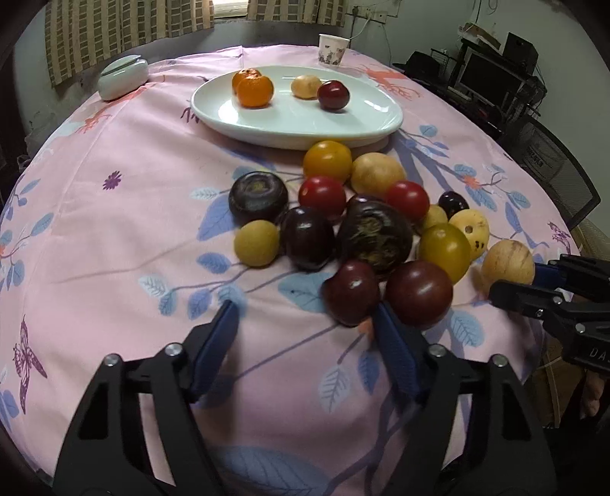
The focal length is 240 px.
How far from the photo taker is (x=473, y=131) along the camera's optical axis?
310 mm

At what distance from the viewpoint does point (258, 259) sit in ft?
0.410

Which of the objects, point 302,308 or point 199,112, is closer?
point 302,308

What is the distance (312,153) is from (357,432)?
0.174m

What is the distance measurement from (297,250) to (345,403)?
80 millimetres

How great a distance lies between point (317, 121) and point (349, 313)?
0.216 meters

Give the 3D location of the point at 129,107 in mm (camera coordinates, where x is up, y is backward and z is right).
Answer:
(239, -275, -312)

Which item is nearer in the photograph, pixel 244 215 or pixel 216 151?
pixel 244 215

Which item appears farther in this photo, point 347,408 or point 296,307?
point 296,307

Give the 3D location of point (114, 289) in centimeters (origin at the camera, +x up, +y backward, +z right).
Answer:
(-3.0, -11.4, -12.4)

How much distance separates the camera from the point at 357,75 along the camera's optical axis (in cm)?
40.2

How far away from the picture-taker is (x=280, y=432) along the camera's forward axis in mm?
78

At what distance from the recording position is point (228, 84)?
264 millimetres

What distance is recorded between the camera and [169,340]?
0.337 ft

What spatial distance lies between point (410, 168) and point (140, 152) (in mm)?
293

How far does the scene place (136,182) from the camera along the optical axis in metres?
0.170

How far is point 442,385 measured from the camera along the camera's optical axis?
5.3 cm

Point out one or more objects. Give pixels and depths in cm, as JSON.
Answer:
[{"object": "dark plum", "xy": [352, 292], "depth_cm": 10.6}, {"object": "white plate", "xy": [297, 122], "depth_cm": 23.6}]
